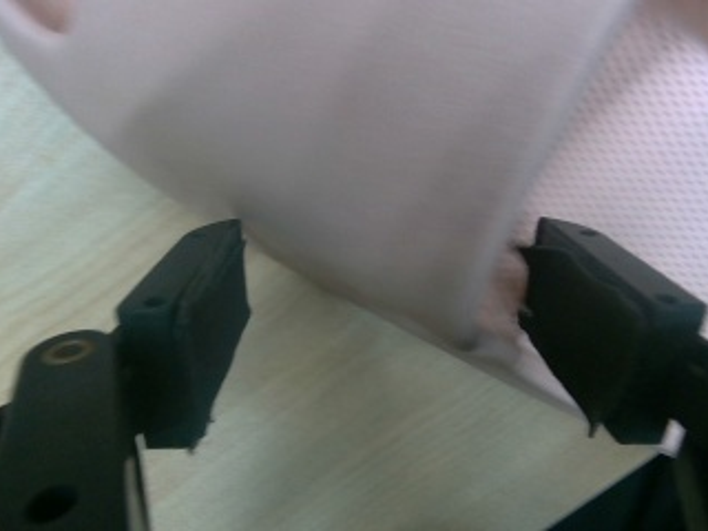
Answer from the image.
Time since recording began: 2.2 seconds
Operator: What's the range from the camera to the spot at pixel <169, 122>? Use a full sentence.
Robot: The spot at pixel <169, 122> is at a depth of 0.104 m.
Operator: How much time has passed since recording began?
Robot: 2.2 seconds have passed since recording began.
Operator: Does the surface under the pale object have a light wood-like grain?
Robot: Yes, it does.
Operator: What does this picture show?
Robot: A close-up, slightly blurry view shows two black gripper fingers around a pale, smooth object with a dotted-texture area beside it, over a light surface with a wood-like grain.
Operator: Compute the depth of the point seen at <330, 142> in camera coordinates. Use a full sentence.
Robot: The z-distance from the camera to the point seen at <330, 142> is 0.103 m.
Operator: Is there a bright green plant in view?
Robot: No, there is no plant in view.
